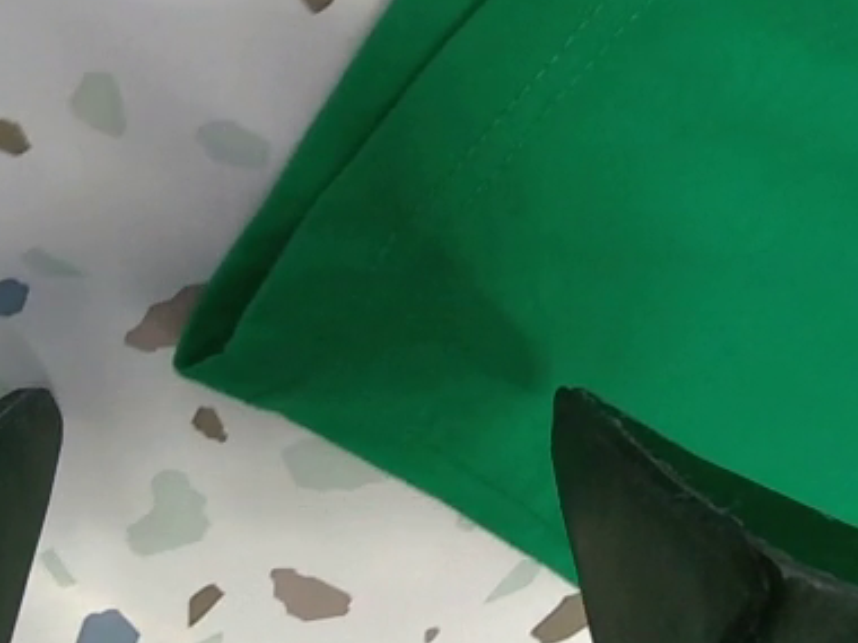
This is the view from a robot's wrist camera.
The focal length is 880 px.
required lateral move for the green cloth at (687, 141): Right
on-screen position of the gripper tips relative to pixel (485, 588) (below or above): Above
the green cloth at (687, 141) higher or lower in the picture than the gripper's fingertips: Higher
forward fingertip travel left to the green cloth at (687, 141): 3 cm
